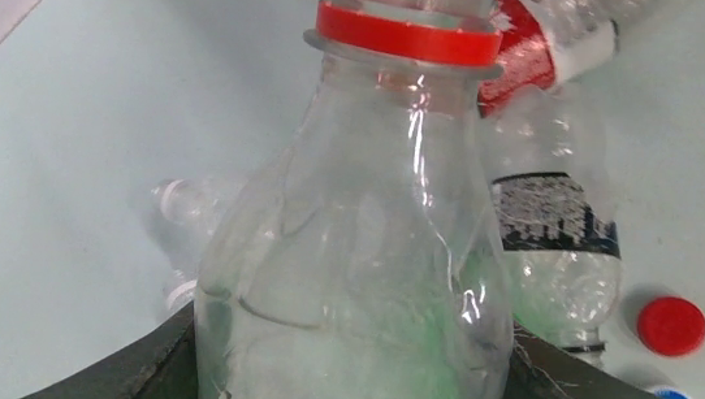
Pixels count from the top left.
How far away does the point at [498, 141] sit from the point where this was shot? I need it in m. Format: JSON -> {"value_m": 0.310}
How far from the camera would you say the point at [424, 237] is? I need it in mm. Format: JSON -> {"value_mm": 90}
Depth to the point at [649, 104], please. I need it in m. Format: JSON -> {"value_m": 0.330}
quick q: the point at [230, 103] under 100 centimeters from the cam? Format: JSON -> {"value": true}
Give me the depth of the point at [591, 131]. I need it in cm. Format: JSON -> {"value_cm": 30.4}
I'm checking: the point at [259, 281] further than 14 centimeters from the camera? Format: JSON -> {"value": false}
